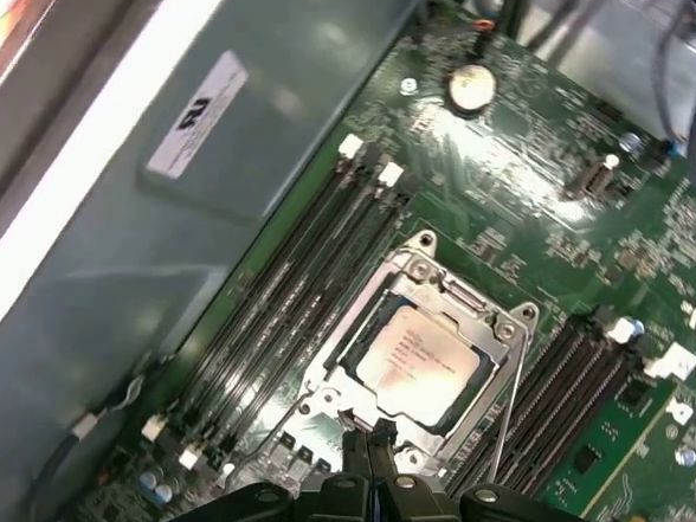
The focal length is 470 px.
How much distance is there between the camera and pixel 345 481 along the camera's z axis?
0.11m

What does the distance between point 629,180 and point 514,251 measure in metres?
0.06

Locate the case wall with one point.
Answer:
(245, 187)

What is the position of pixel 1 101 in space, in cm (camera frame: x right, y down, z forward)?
(-4.7, -2.2, 6.3)

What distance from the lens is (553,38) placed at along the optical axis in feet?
0.75

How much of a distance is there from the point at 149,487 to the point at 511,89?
0.24m

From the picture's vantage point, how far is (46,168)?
63 millimetres

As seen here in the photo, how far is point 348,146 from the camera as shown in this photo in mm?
197

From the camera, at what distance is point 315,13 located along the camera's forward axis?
4.97 inches

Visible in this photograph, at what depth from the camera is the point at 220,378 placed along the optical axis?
0.21m

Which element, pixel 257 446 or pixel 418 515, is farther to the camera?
pixel 257 446

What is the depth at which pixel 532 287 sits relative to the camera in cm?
21.2

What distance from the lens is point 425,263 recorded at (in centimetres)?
20.6

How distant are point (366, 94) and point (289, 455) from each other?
167 mm

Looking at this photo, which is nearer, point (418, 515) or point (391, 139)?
point (418, 515)

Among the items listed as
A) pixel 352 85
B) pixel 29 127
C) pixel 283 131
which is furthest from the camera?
pixel 352 85

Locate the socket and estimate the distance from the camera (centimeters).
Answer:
[435,271], 20.9 centimeters

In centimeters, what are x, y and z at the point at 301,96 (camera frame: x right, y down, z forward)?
(-1.6, -5.5, 15.8)

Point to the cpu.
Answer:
(417,355)

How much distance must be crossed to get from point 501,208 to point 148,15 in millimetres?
178

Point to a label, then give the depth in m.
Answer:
(199, 115), 0.104 m
